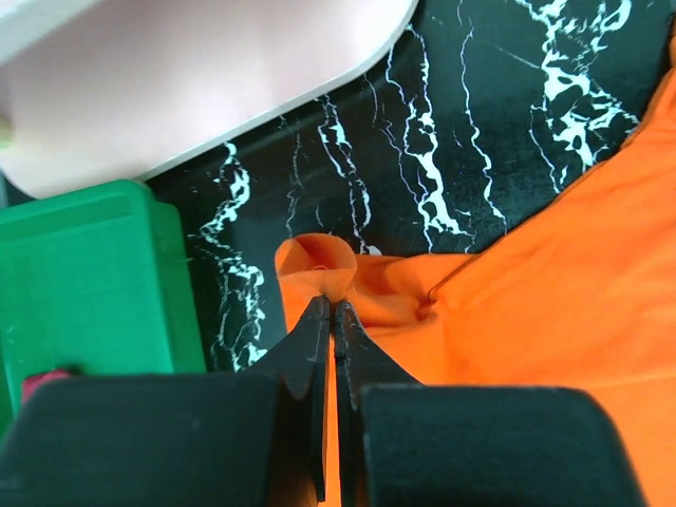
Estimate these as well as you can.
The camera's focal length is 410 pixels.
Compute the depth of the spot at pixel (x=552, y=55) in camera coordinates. 0.276 m
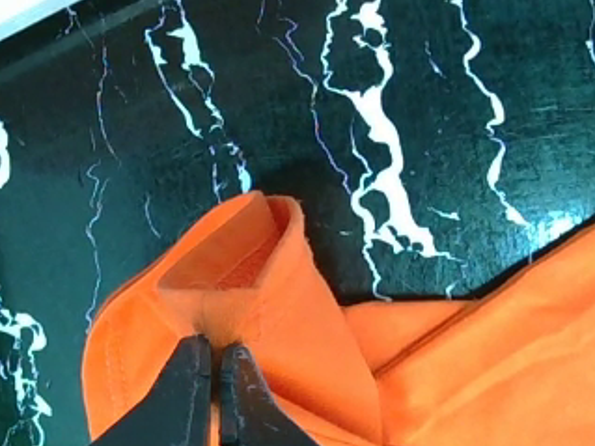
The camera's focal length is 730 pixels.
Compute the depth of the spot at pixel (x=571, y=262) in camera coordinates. 0.249 m
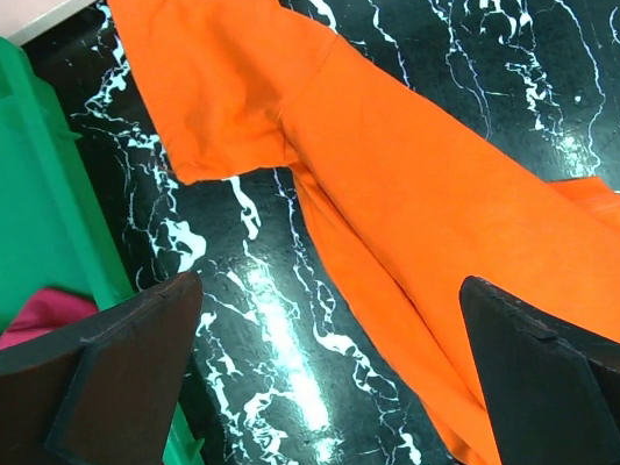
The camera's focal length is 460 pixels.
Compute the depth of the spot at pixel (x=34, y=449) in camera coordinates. 0.072 m
